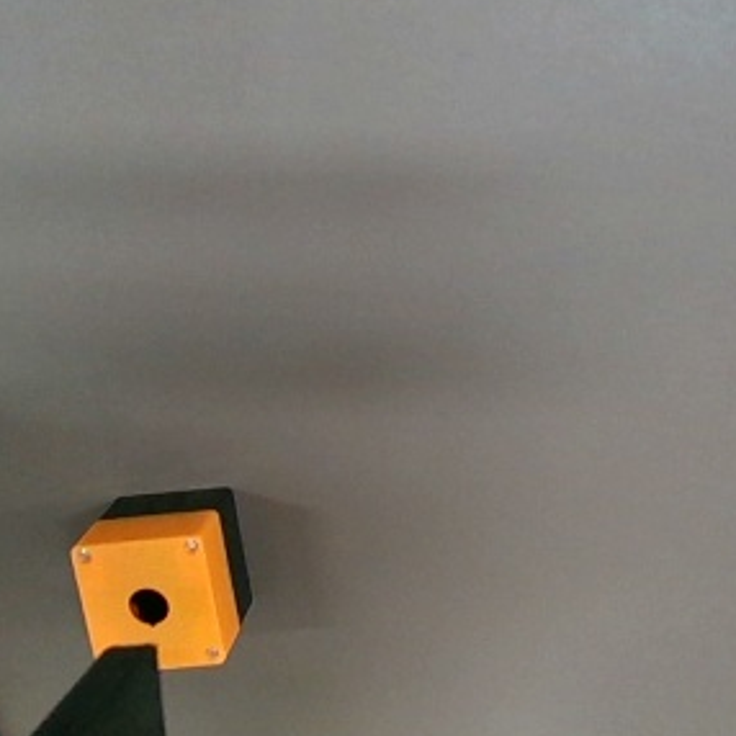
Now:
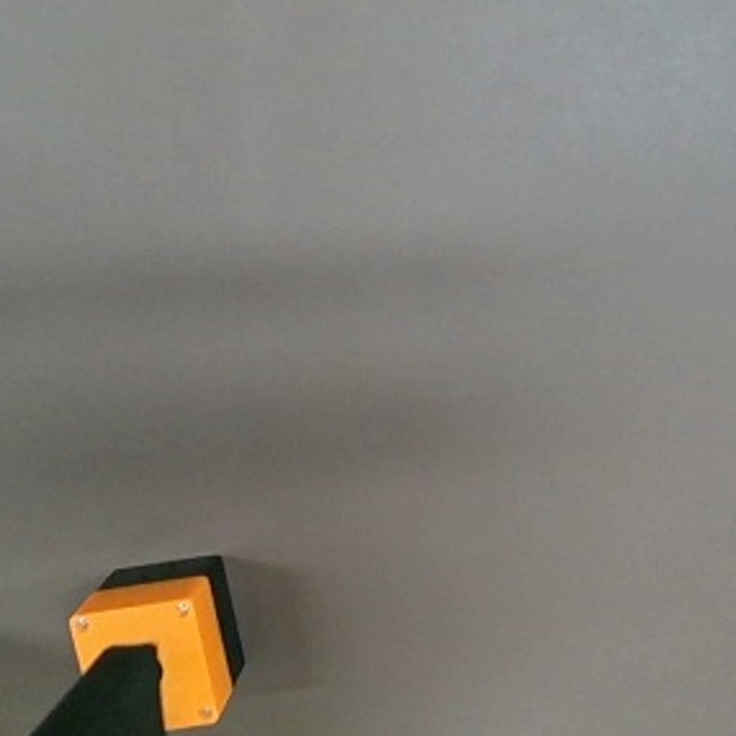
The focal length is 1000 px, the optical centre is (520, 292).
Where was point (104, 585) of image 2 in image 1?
[108, 513]
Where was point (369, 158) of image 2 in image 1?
[411, 70]
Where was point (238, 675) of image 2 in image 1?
[245, 613]
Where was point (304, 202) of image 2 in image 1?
[339, 114]
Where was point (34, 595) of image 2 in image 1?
[34, 519]
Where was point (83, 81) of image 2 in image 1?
out of view
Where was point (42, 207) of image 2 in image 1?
[51, 104]
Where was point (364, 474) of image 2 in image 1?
[388, 411]
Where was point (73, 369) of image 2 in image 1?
[80, 283]
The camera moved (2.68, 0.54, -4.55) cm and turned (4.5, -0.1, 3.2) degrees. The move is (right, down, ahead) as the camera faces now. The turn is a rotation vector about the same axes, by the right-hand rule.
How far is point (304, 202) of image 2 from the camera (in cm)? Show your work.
Same point in image 1: (339, 114)
Lens distortion: small
Corrected for the turn = (339, 114) rotated by (-4.5, 0.1, -3.2) degrees = (335, 204)
Disparity in x = 335 - 304 = 31 px
Pixels from centre = 335 - 520 = -185 px
Depth = (focal length × move right - pixels from centre × move ahead) / disparity = (1000 × 2.68 - (-185) × (-4.55)) / 31 = (2680 - 841.75) / 31 = 1838.25 / 31 = 59.3 cm
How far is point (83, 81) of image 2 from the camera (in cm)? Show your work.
Same point in image 1: out of view, so can't triangulate
Estimated depth ≈ 57.4 cm
